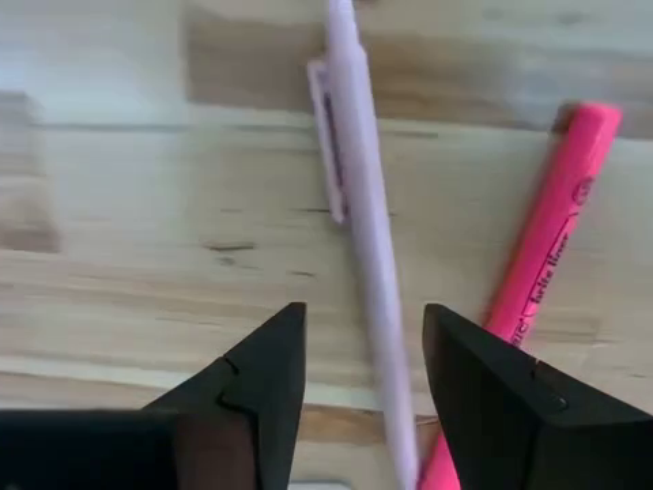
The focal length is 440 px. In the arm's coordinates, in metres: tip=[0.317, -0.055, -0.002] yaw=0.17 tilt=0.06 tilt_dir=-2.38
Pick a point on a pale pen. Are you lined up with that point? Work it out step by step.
Pale pen: at (363, 232)
Going straight down, the gripper lands at: (371, 298)
Gap right in the image ≈ -0.003 m
Gap up in the image ≈ 0.020 m
Image right, in the arm's axes = (cos(yaw), sin(yaw)) = (cos(0.17), sin(0.17)) = (0.986, 0.169)
Image up, in the arm's axes = (-sin(yaw), cos(yaw)) = (-0.169, 0.986)
Move = gap right × image right + gap up × image up = -0.003 × (0.986, 0.169) + 0.020 × (-0.169, 0.986) = (-0.006, 0.019) m
Target = tip + move = (0.317, -0.055) + (-0.006, 0.019) = (0.311, -0.036) m
Length of the move = √((-0.006)² + 0.019²) = 0.01992 m
Lined up (within 0.02 m)? 0.01992 < 0.02, so yes
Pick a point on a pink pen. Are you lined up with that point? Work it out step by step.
Pink pen: at (533, 285)
Going straight down, the gripper lands at: (371, 298)
Gap right in the image ≈ 0.042 m
Gap up in the image ≈ 0.008 m
Image right, in the arm's axes = (cos(yaw), sin(yaw)) = (cos(0.17), sin(0.17)) = (0.986, 0.169)
Image up, in the arm's axes = (-sin(yaw), cos(yaw)) = (-0.169, 0.986)
Move = gap right × image right + gap up × image up = 0.042 × (0.986, 0.169) + 0.008 × (-0.169, 0.986) = (0.040, 0.015) m
Target = tip + move = (0.317, -0.055) + (0.040, 0.015) = (0.357, -0.040) m
Length of the move = √(0.040² + 0.015²) = 0.043 m
Lined up (within 0.02 m)? 0.043 ≥ 0.02, so no
